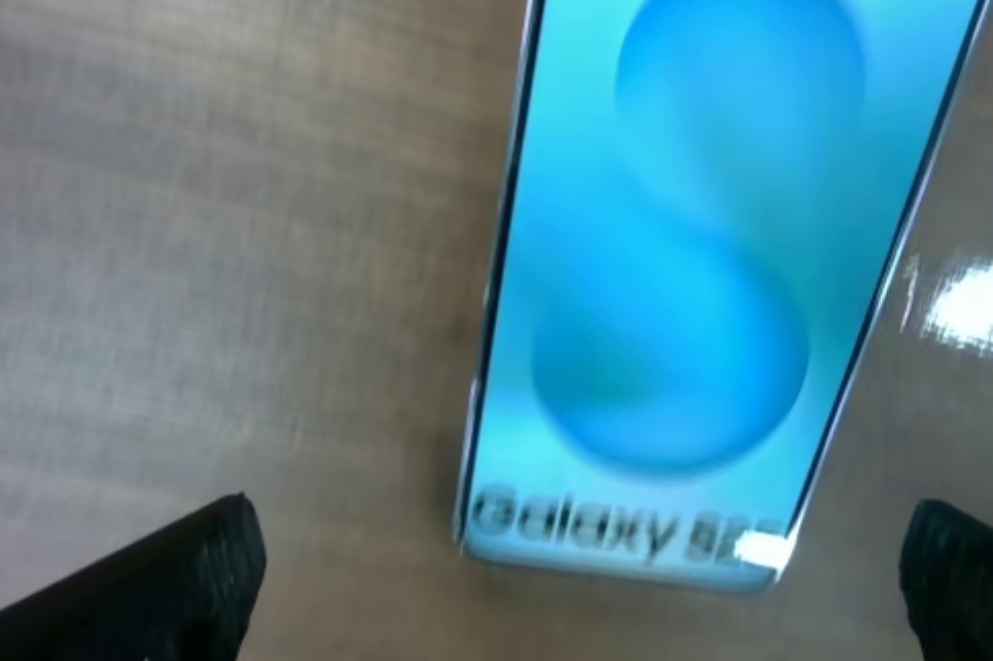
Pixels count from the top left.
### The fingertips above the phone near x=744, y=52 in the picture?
No.

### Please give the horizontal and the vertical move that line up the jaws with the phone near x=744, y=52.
Right 2.5 centimeters and up 6.1 centimeters.

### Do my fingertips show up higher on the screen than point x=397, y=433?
No.

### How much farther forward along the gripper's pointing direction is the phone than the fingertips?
Around 4.0 centimeters.

